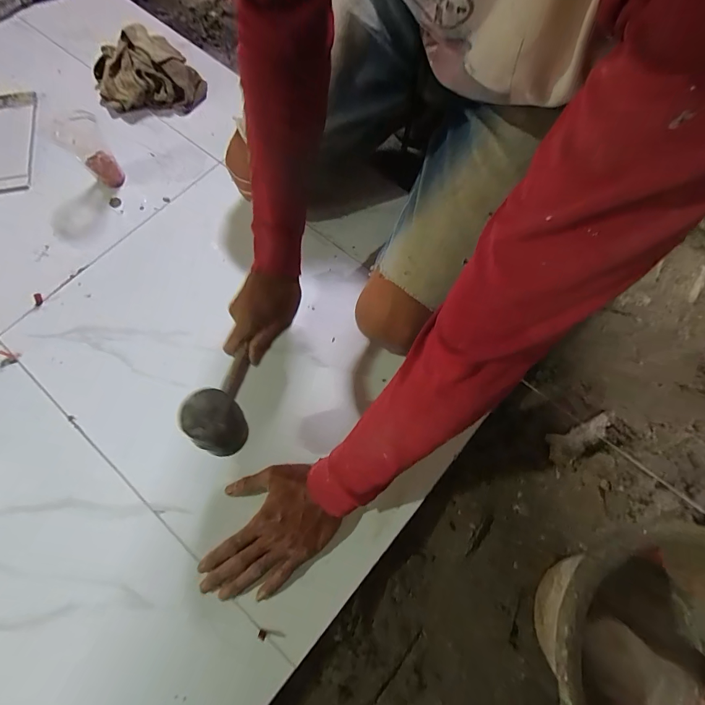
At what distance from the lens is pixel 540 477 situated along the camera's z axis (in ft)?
1.731

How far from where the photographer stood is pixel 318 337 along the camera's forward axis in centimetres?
54.8

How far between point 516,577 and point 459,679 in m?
0.136

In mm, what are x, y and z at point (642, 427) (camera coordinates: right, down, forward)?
(427, 110, 549)

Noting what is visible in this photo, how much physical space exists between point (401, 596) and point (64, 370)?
554mm

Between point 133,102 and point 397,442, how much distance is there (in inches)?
29.57

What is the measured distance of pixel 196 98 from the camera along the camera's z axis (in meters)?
0.679

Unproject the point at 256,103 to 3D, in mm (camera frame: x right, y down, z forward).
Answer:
(-95, -247, 370)

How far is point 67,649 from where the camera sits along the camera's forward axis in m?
0.421

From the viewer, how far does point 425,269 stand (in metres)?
0.425

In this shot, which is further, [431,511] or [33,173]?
[33,173]

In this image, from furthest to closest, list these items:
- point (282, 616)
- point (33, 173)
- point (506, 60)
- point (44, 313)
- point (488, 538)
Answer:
point (33, 173) → point (44, 313) → point (488, 538) → point (282, 616) → point (506, 60)

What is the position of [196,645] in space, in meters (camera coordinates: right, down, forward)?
(-0.179, 0.336, 0.428)

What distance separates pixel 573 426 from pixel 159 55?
923 millimetres

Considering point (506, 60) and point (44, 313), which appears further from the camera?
point (44, 313)

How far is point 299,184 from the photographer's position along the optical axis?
0.420 m

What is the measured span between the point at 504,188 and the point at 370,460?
0.316 m

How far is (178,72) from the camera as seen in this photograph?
2.212 feet

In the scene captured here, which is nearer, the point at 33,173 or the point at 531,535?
the point at 531,535

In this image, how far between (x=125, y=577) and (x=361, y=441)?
35.2 centimetres

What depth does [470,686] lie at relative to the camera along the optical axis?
1.458 feet

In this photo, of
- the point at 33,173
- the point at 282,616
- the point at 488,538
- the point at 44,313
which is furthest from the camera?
the point at 33,173

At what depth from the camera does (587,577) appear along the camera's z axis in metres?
0.344
